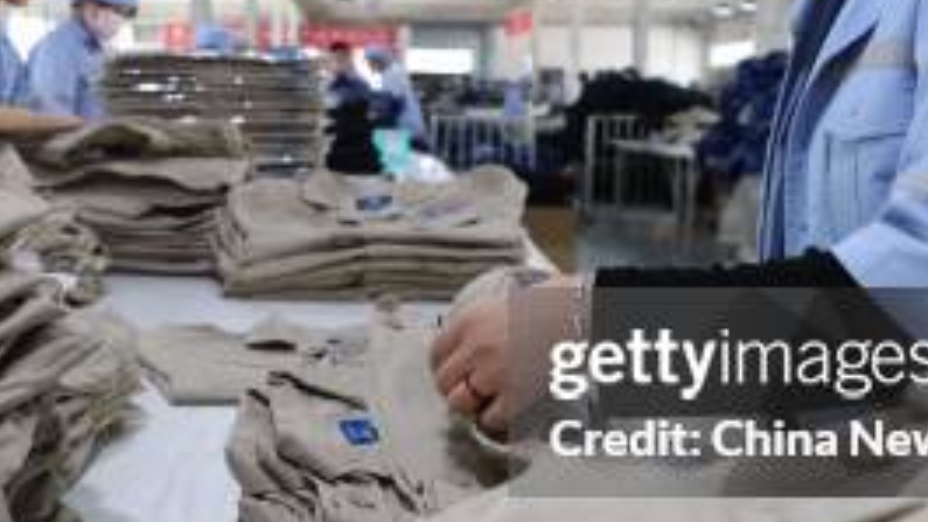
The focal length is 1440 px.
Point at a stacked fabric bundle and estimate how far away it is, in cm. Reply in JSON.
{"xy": [369, 232], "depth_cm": 191.9}
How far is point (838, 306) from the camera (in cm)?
94.8
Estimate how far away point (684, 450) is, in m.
0.891
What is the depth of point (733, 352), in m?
0.947
